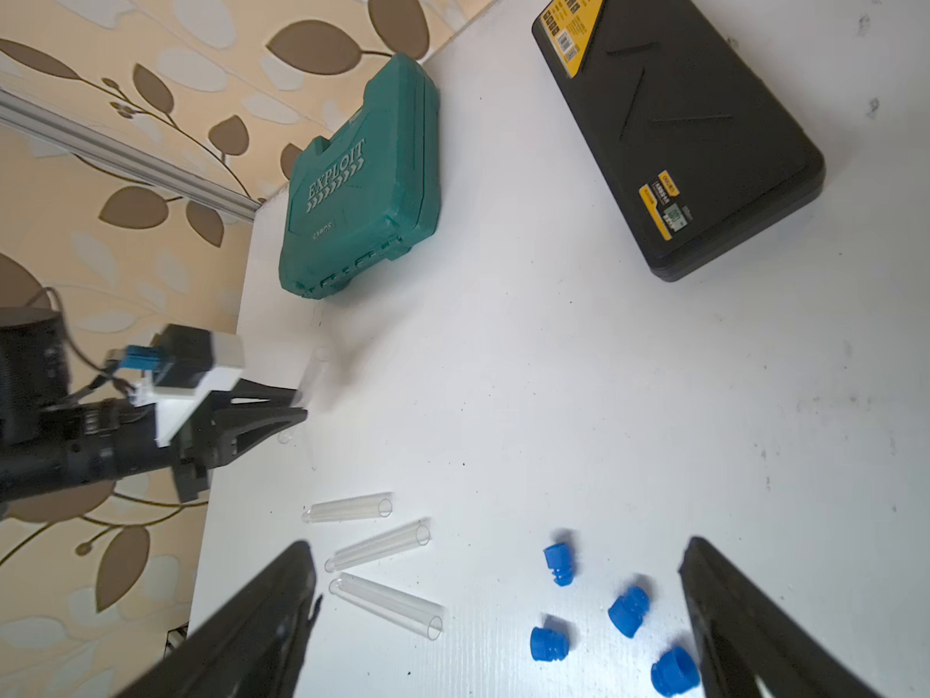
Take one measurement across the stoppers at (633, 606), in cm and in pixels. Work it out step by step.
Real size ~ 2.4 cm
Endpoints: (617, 628), (645, 591)
Size in the image = sqrt((645 - 617)**2 + (628 - 591)**2) = 46 px
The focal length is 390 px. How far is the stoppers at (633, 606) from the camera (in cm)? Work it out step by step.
Distance from the camera = focal length * real size / size in the image = 390 * 2.4 / 46 = 20.3 cm
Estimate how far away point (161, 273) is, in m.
0.699
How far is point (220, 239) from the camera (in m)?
0.775
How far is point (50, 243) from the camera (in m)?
0.600
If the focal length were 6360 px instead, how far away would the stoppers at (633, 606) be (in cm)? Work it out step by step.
Distance from the camera = focal length * real size / size in the image = 6360 * 2.4 / 46 = 331.8 cm
